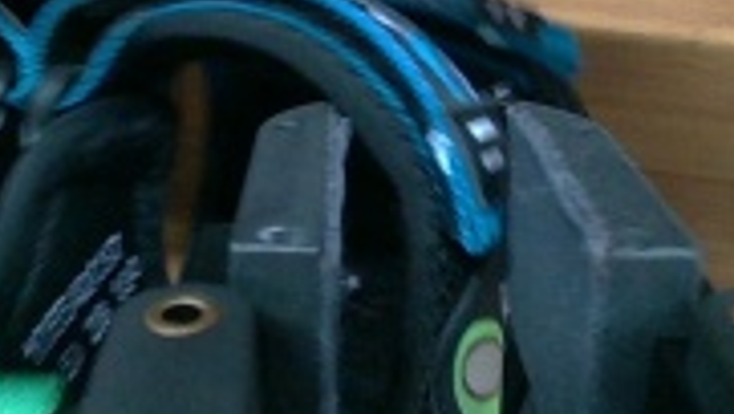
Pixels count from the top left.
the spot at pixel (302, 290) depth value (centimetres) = 7
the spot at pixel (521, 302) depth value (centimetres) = 9
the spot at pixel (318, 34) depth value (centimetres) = 11
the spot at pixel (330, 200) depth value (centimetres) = 8
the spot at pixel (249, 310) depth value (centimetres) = 7
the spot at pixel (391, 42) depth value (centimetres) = 11
